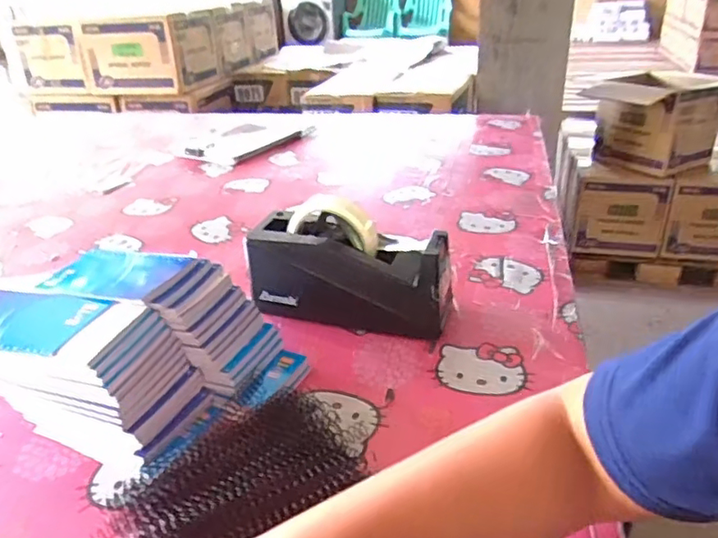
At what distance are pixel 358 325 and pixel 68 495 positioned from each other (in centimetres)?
29.0

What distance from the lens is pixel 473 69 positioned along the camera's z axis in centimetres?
275.9

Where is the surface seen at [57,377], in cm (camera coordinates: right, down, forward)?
(-22.4, 8.1, 43.4)

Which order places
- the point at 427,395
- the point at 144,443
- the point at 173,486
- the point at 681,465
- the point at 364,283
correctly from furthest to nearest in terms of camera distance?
the point at 364,283 → the point at 427,395 → the point at 144,443 → the point at 173,486 → the point at 681,465

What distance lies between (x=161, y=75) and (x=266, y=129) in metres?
1.23

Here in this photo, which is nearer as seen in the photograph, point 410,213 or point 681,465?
point 681,465

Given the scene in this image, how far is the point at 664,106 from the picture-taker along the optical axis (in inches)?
76.13

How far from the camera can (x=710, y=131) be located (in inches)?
79.99

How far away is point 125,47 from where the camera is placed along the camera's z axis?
7.341 ft

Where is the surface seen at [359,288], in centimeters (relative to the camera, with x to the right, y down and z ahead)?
(0.0, 1.9, 56.8)

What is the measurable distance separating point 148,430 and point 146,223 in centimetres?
47.9

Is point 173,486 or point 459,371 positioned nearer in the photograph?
point 173,486

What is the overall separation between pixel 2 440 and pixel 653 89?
83.04 inches

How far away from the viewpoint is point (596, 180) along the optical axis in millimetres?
2081

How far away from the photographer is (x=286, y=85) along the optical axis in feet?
8.39

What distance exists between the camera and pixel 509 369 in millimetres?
540

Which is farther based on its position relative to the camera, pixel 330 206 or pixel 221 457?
pixel 330 206

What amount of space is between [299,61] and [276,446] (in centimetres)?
241.7

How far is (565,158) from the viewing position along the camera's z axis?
2.43m

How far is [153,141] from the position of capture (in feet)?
4.03

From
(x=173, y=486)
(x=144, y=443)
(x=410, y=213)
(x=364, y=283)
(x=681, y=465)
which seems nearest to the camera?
(x=681, y=465)

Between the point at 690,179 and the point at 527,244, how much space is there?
5.377 ft

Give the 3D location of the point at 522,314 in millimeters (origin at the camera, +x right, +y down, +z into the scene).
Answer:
(171, 48, 615)
